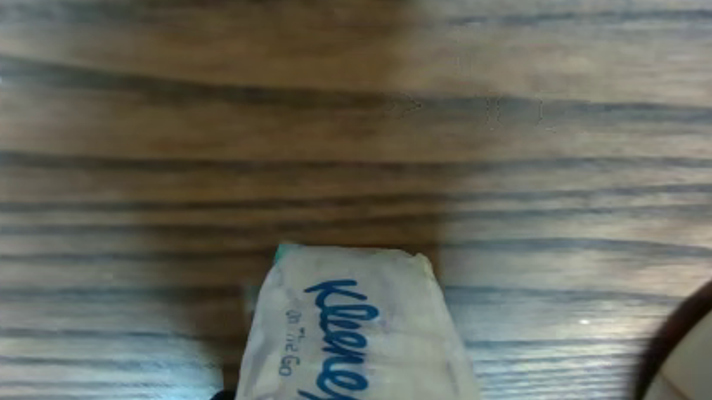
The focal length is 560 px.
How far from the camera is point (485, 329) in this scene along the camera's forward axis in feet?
0.310

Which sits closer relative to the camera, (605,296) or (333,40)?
(333,40)

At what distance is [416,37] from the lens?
0.073 meters

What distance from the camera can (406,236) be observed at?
0.085 meters

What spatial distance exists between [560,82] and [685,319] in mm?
51

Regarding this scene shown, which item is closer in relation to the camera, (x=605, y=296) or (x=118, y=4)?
(x=118, y=4)

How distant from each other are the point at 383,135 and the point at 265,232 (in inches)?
0.88

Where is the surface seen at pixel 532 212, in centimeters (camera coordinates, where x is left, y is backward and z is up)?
(-2.6, -8.5, -0.2)

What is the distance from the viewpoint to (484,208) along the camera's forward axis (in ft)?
0.277

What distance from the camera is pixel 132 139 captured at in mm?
75

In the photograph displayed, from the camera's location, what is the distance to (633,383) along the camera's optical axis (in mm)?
103

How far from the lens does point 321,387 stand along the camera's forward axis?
6.4 centimetres

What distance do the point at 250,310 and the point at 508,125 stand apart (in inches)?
1.88

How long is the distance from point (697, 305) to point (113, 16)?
0.101 meters

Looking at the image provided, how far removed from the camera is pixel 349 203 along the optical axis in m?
0.082

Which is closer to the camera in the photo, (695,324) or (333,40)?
(333,40)

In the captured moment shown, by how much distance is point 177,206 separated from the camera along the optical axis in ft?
0.260

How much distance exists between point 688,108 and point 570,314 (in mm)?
37

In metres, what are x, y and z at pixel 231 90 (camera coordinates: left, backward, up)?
(0.016, -0.073, 0.014)

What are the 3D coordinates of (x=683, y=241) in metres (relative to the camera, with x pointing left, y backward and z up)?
(-0.052, -0.091, -0.007)
